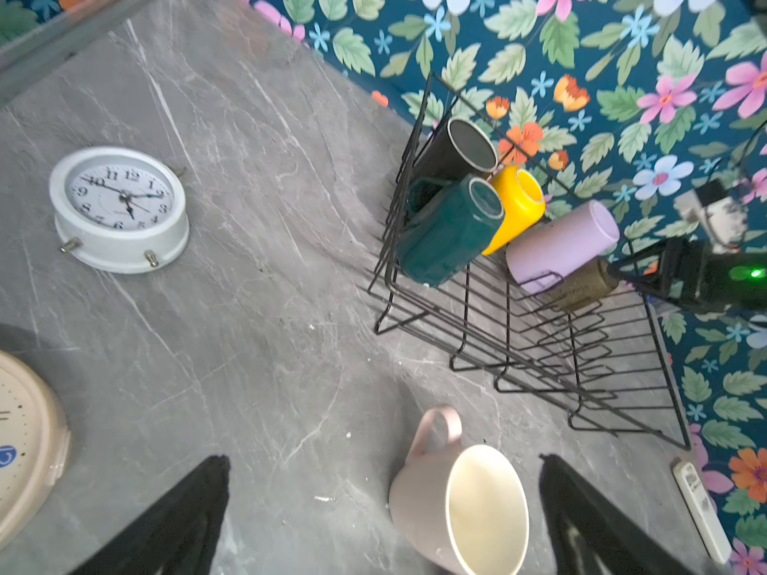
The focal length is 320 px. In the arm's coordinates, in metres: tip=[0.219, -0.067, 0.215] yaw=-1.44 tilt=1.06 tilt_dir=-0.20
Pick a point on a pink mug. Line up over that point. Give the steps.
Pink mug: pixel (458, 502)
Going straight down, the gripper lands at: (248, 482)
Gap right in the image ≈ 0.178 m
Gap up in the image ≈ -0.017 m
Image right, in the arm's axes = (cos(yaw), sin(yaw)) = (cos(-1.44), sin(-1.44)) = (0.130, -0.991)
Image up, in the arm's axes = (-sin(yaw), cos(yaw)) = (0.991, 0.130)
Move = gap right * image right + gap up * image up = 0.178 * (0.130, -0.991) + (-0.017) * (0.991, 0.130) = (0.006, -0.179) m
Target = tip + move = (0.219, -0.067) + (0.006, -0.179) = (0.225, -0.246) m
Length of the move = sqrt(0.006^2 + (-0.179)^2) = 0.179 m
Lined up before moving (within 0.02 m)? 0.179 >= 0.02, so no
